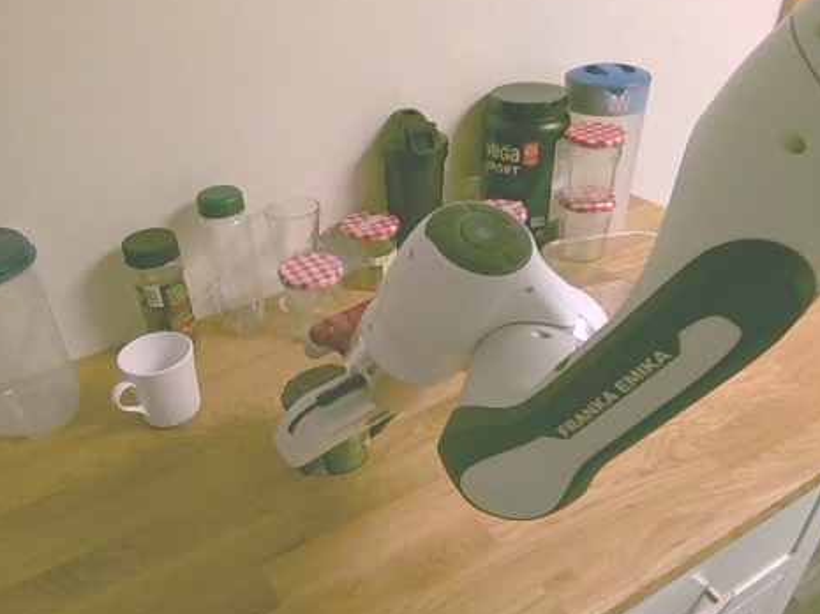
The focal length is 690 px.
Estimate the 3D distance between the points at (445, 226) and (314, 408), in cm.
17.4
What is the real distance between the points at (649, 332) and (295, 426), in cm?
29.1
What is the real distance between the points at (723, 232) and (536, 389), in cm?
13.1
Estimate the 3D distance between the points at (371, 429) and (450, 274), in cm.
32.8
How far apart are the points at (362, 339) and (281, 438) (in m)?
0.115
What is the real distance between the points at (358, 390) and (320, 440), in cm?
5.1
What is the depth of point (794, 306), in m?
0.311
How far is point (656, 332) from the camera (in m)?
0.336
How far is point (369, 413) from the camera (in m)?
0.602
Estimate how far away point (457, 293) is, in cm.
44.6
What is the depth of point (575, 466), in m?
0.410
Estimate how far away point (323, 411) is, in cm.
54.9
